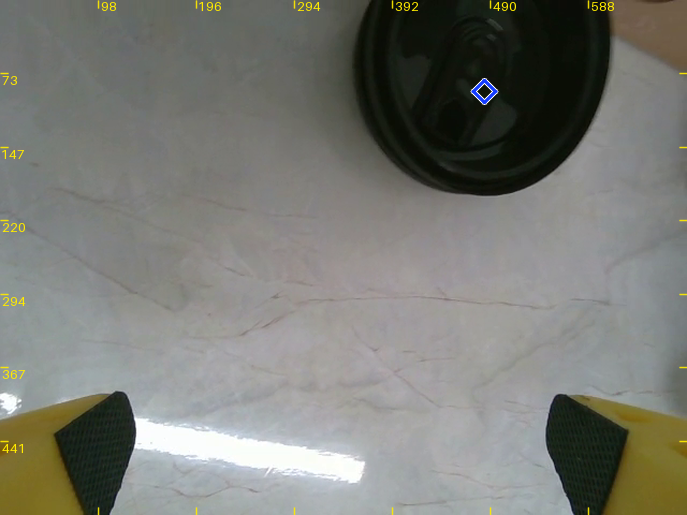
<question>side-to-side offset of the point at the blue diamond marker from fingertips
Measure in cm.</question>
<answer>Right 5.5 cm.</answer>
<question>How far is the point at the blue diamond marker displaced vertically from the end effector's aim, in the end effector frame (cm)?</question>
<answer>Up 6.0 cm.</answer>
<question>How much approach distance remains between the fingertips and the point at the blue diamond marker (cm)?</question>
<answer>About 10.1 cm.</answer>
